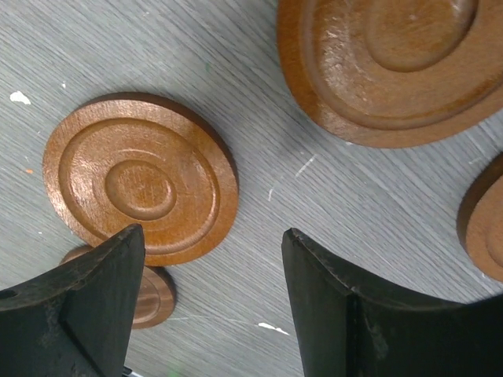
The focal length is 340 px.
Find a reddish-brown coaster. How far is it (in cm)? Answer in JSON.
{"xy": [138, 165], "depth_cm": 18.2}
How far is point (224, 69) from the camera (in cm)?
15.7
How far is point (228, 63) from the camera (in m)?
0.155
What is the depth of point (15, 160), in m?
0.198
